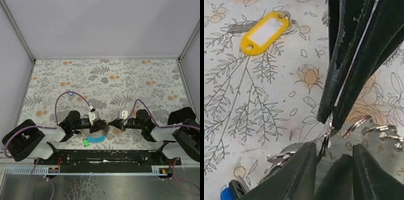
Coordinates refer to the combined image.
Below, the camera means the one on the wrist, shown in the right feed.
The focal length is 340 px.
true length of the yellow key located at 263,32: 4.9 cm.
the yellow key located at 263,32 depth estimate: 27.6 cm.
